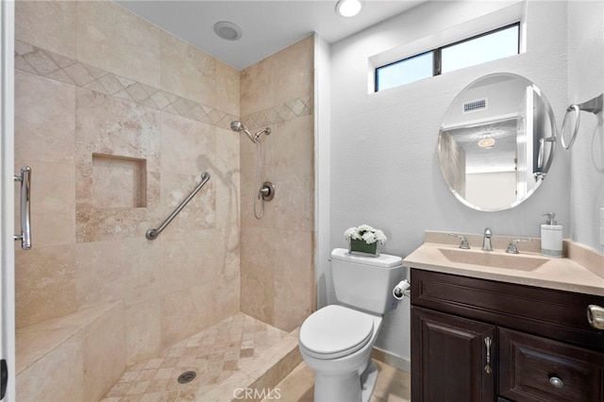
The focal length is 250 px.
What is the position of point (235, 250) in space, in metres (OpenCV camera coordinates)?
(-0.63, 0.47, 2.33)

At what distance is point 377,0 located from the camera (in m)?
1.56

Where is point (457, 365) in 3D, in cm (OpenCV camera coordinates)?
(64, 68, 103)

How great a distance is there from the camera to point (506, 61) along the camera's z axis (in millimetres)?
1363

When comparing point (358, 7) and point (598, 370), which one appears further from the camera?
point (358, 7)

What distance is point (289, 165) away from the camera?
202cm

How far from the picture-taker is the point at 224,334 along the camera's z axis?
201cm

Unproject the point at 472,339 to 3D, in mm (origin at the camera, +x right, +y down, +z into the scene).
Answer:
(687, 557, 1000)

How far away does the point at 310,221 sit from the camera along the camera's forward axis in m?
1.90

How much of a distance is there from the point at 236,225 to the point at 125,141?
1.09 meters

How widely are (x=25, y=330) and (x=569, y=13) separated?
3.08m

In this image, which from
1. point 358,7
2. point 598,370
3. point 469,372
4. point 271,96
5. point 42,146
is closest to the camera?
point 598,370

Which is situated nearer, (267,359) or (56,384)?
(56,384)

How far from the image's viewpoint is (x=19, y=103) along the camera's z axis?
1.25 m

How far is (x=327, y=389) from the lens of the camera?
4.21 feet

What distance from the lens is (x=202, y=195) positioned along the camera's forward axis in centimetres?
208

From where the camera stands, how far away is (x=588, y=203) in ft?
3.39

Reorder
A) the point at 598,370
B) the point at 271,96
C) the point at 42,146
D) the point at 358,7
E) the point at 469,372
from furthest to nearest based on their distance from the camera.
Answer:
the point at 271,96 > the point at 358,7 > the point at 42,146 > the point at 469,372 > the point at 598,370

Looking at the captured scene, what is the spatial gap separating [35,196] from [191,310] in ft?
4.08

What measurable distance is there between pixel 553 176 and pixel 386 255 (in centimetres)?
94

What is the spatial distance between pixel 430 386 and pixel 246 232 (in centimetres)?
173

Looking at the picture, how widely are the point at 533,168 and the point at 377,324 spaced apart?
3.88ft
